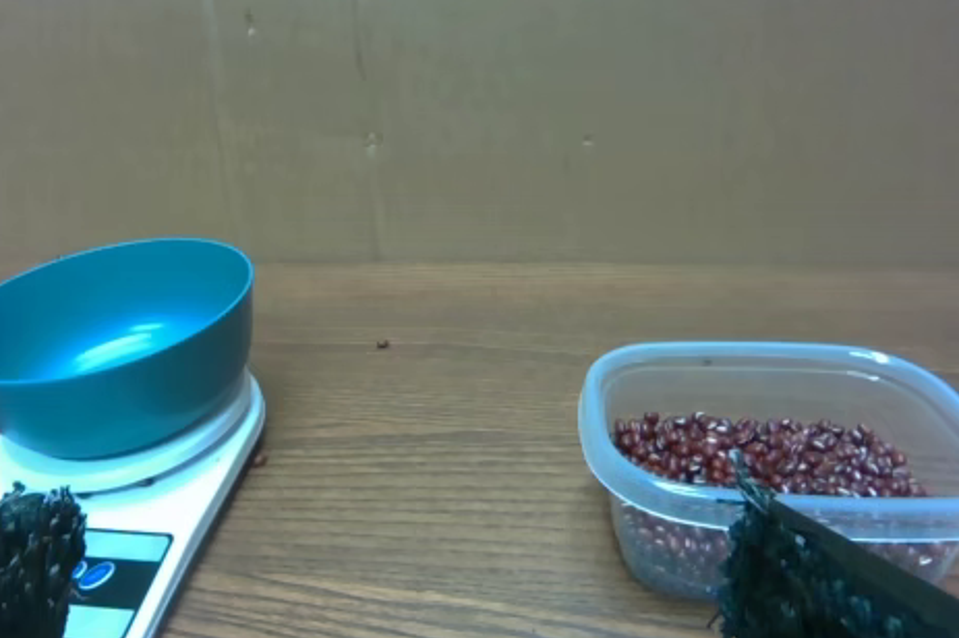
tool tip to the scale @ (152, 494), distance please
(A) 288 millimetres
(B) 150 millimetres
A

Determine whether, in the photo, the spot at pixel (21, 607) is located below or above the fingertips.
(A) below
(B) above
A

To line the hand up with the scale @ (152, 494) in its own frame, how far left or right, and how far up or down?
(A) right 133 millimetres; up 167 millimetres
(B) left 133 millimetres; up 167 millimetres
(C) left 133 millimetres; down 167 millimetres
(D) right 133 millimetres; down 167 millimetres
C

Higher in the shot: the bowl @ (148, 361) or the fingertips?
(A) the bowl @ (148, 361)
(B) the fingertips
A

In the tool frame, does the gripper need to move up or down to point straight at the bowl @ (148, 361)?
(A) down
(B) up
A

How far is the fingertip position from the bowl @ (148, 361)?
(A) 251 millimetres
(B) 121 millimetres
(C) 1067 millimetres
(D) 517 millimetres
A

